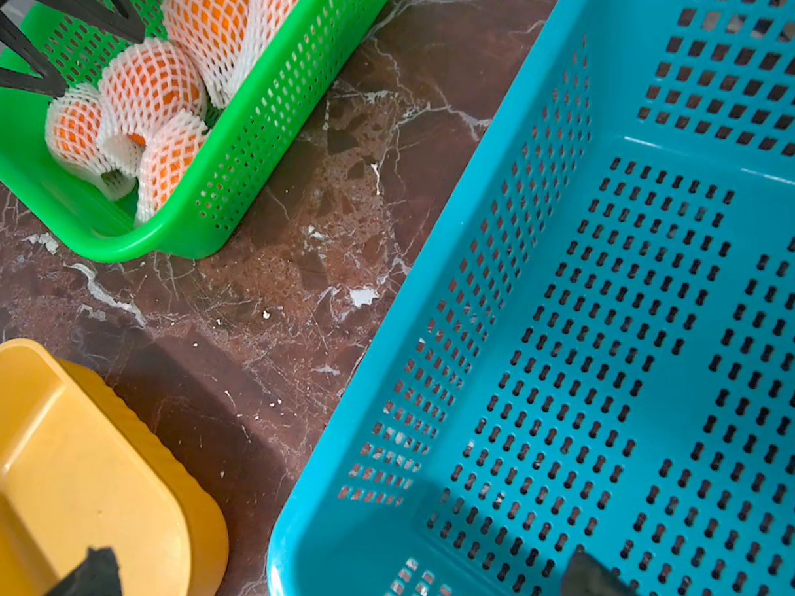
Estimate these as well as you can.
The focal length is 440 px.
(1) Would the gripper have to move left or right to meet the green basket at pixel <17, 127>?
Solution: left
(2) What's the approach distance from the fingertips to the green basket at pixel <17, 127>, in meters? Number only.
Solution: 0.346
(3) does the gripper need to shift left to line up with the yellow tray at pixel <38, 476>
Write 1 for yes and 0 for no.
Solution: 1
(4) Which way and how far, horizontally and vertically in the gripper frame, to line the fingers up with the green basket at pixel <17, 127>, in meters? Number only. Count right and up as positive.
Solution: -0.280, 0.054
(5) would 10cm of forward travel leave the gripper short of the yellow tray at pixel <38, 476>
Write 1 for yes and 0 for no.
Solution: 1
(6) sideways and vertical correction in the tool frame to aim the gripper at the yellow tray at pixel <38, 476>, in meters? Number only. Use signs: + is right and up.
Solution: -0.249, -0.186
